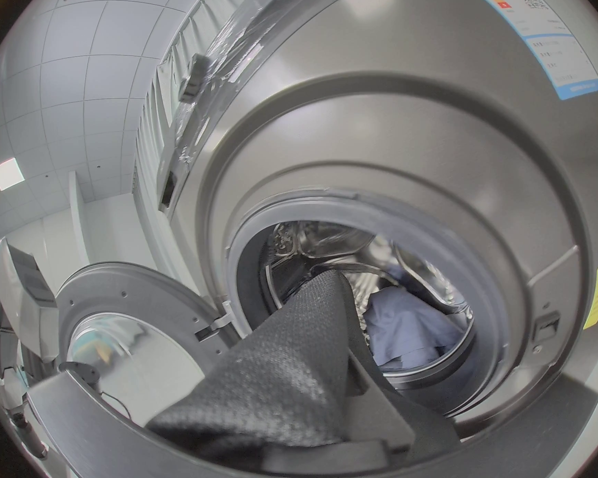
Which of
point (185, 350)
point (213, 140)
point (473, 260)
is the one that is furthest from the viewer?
point (185, 350)

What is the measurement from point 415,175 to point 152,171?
2297mm

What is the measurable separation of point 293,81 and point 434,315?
38.7 cm

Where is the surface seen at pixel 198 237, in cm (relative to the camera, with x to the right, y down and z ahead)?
(-15.3, -0.1, 25.4)

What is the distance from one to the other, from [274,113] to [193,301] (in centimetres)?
29.2

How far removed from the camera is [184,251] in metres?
0.32

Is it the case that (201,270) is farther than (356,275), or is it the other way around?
(356,275)

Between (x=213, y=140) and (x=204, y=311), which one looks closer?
(x=213, y=140)

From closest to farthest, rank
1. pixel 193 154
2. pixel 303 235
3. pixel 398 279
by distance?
pixel 193 154
pixel 398 279
pixel 303 235

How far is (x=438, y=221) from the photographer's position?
0.08 metres

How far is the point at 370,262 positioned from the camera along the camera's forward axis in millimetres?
408

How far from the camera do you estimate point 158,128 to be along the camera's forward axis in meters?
1.20

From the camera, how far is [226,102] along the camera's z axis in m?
0.13

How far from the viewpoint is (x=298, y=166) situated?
0.13 meters

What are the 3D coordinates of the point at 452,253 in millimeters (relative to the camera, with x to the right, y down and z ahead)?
(84, 9, 78)

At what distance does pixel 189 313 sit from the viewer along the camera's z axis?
0.25 meters

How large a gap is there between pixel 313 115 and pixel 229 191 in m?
0.12

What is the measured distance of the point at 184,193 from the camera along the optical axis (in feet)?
0.76

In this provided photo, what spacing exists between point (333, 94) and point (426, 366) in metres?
0.33

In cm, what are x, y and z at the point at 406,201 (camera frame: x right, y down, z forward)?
(6.1, -2.1, 8.9)

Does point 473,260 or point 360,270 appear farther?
point 360,270

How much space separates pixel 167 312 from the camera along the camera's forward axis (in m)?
0.24

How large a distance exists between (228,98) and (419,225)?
179 millimetres
